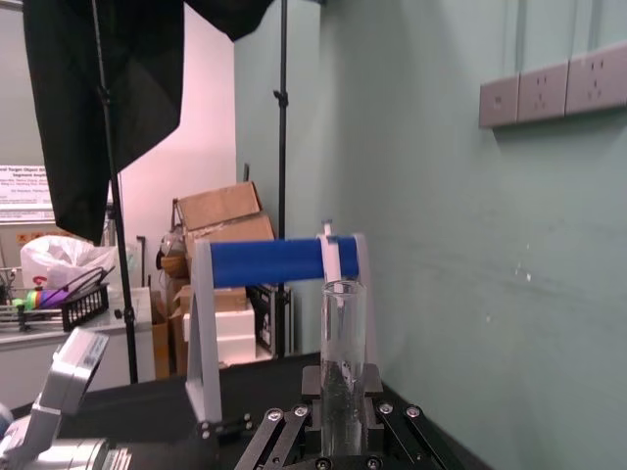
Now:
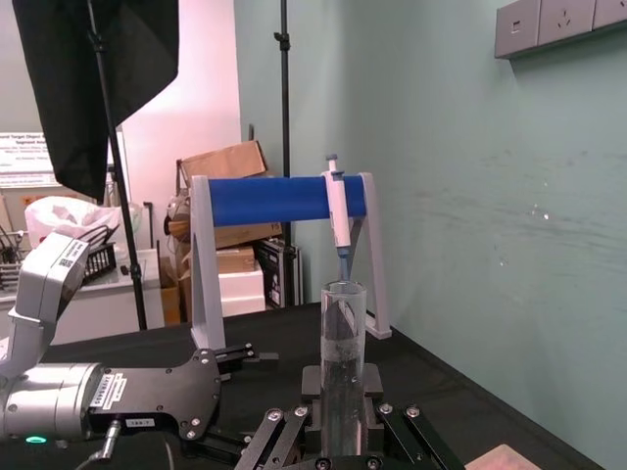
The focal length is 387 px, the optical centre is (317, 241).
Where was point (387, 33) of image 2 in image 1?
[380, 94]
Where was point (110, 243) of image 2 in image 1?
[104, 284]
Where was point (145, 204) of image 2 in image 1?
[138, 238]
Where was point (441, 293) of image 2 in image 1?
[430, 343]
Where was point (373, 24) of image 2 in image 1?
[367, 84]
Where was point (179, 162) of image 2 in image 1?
[175, 201]
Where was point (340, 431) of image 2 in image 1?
moved
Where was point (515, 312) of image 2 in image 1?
[501, 367]
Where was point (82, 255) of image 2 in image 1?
[104, 349]
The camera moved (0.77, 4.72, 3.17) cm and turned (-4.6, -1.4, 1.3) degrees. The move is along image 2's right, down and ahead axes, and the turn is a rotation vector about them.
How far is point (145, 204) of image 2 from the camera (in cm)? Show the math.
Match in image 1: (138, 238)
Lens distortion: small
Without the rotation = (138, 238) rotated by (4.6, 1.4, -1.3) degrees = (148, 211)
Disparity in y = 211 − 204 = 7 px, too small to triangulate
Depth by eye ≈ 251.4 cm
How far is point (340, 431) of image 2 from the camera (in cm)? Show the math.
Match in image 1: it moved, so can't triangulate
Depth by eye ≈ 15.1 cm
